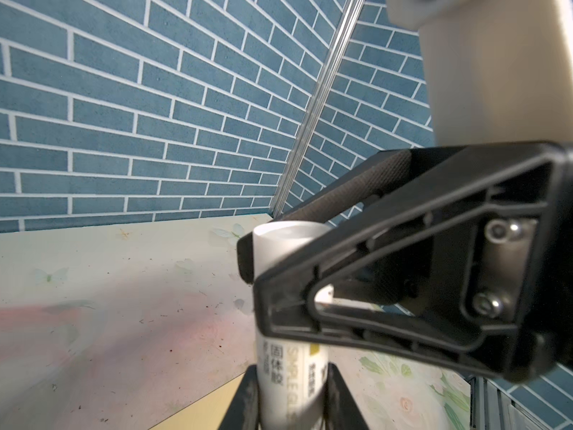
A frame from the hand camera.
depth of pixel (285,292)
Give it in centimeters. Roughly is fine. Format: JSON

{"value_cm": 6}

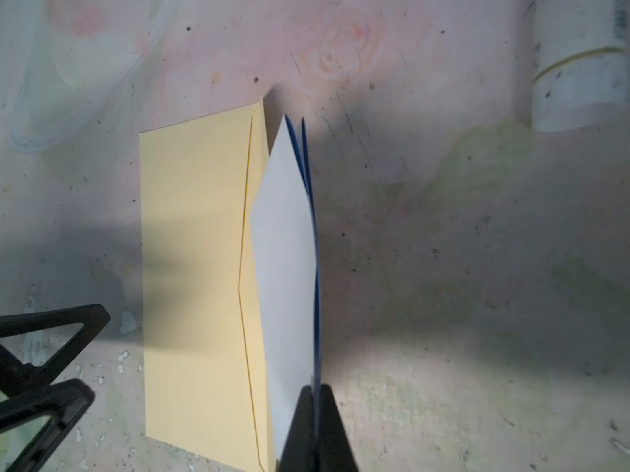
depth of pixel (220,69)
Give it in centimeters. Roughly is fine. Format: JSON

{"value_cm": 18}

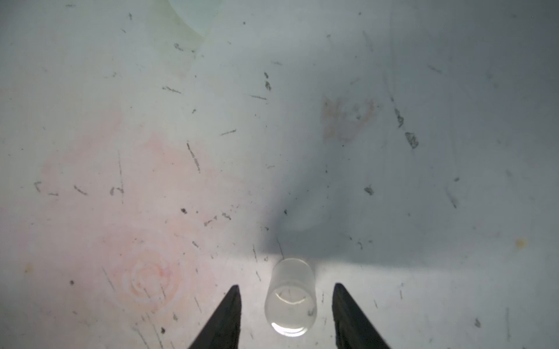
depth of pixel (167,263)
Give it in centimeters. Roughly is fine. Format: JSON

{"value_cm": 12}

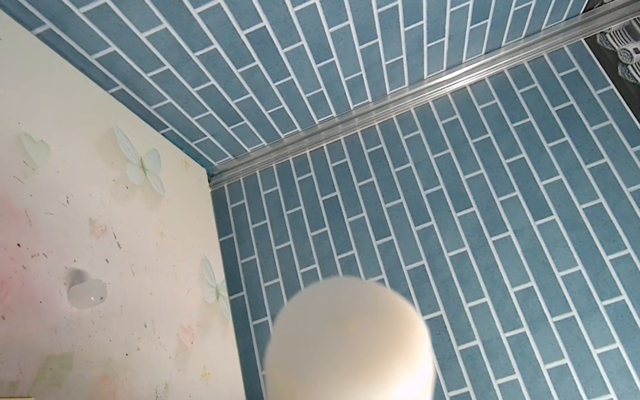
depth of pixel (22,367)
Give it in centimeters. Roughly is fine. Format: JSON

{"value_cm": 34}

